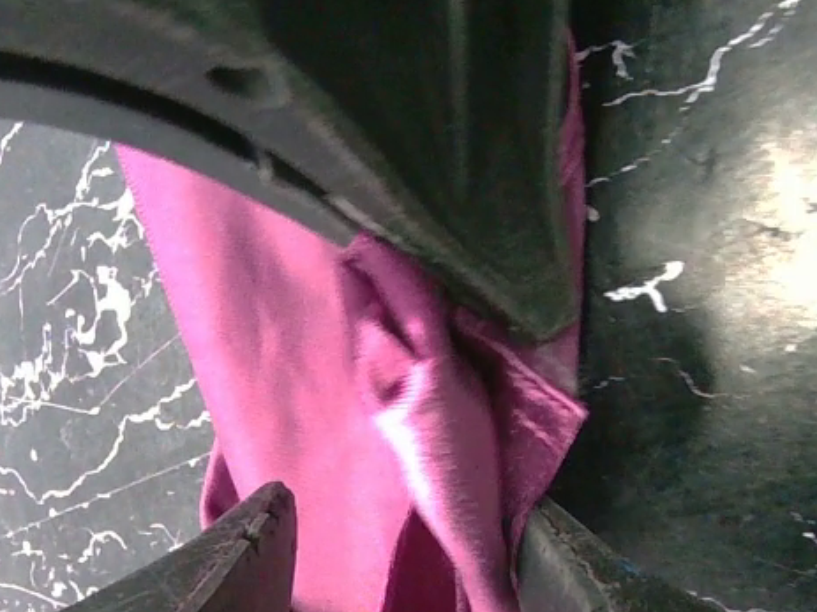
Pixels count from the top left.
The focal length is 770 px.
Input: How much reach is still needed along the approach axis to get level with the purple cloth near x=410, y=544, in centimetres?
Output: Roughly 0.7 centimetres.
